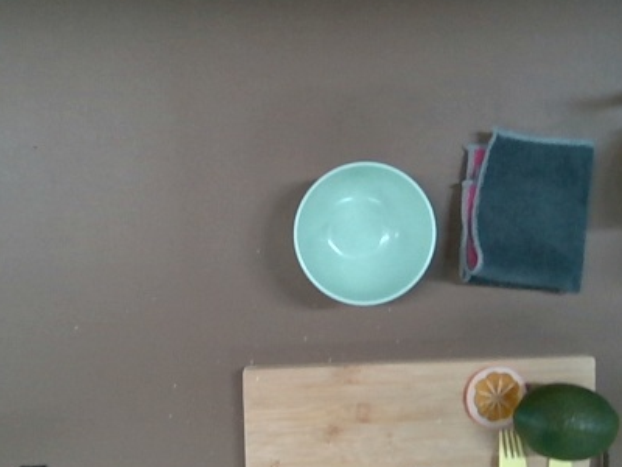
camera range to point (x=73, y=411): 548 millimetres
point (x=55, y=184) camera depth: 545 millimetres
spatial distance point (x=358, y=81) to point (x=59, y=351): 375 millimetres
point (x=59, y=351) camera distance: 547 millimetres
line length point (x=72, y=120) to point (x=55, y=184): 61 millimetres
